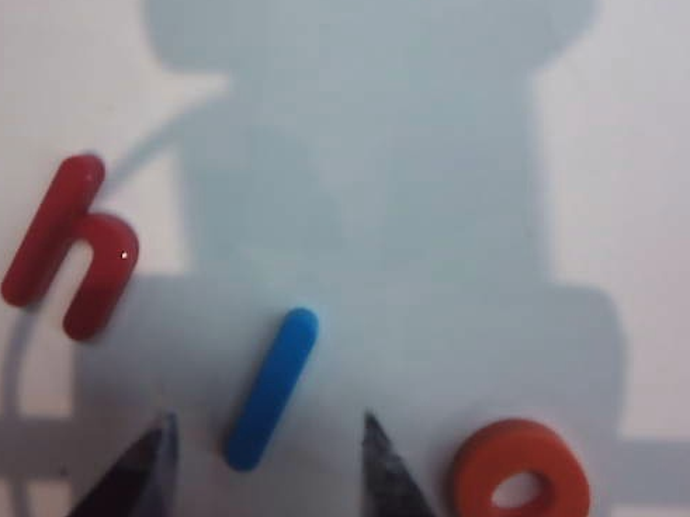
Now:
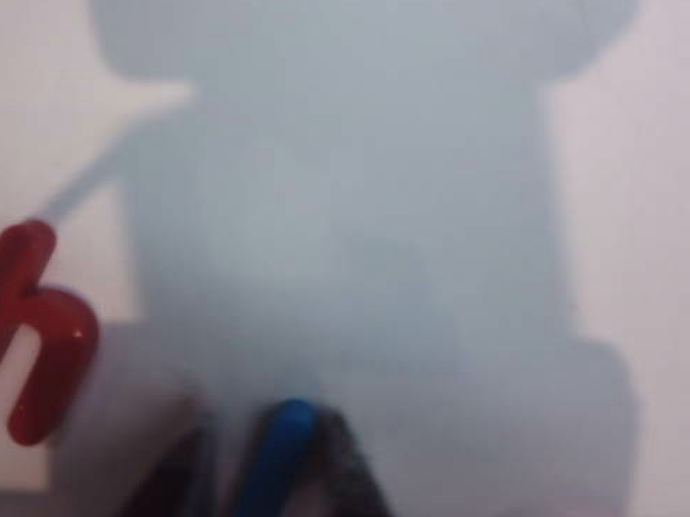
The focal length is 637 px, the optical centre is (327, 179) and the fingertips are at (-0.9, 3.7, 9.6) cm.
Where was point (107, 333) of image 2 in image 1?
[147, 254]
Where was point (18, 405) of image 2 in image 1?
[72, 305]
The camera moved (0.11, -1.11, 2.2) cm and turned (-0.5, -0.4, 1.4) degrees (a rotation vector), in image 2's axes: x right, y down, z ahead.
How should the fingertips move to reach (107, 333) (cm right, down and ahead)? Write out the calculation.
Same point in image 1: (147, 254)
Lens distortion: small
Corrected for the turn = (147, 254) rotated by (0.5, 0.4, -1.4) degrees = (154, 253)
Shift in y = 253 - 333 = -80 px
Pixels from centre = 253 - 179 = 74 px
Depth = (focal length * move down - pixels from centre * move ahead) / shift = (637 * (-1.11) - 74 * 2.2) / (-80) = (-707.07 - 162.8) / (-80) = -869.87 / (-80) = 10.9 cm
Right of the camera = (x - centre x) * depth / focal length = (107 - 327) * 10.9 / 637 = -3.8 cm
Down from the camera = (y - centre y) * depth / focal length = (333 - 179) * 10.9 / 637 = 2.6 cm
From the fingertips = (right, down, depth) - fingertips = (-3.8, 2.6, 10.9) - (-0.9, 3.7, 9.6) = (-2.9, -1.1, 1.3) cm
Is that point where the fingertips would close? no
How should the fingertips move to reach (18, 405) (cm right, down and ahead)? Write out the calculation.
Same point in image 1: (72, 305)
Lens distortion: small
Corrected for the turn = (72, 305) rotated by (0.5, 0.4, -1.4) degrees = (81, 305)
Shift in y = 305 - 405 = -100 px
Pixels from centre = 305 - 179 = 126 px
Depth = (focal length * move down - pixels from centre * move ahead) / shift = (637 * (-1.11) - 126 * 2.2) / (-100) = (-707.07 - 277.2) / (-100) = -984.27 / (-100) = 9.8 cm
Right of the camera = (x - centre x) * depth / focal length = (18 - 327) * 9.8 / 637 = -4.8 cm
Down from the camera = (y - centre y) * depth / focal length = (405 - 179) * 9.8 / 637 = 3.5 cm
From the fingertips = (right, down, depth) - fingertips = (-4.8, 3.5, 9.8) - (-0.9, 3.7, 9.6) = (-3.9, -0.2, 0.2) cm
Is that point where the fingertips would close? maybe
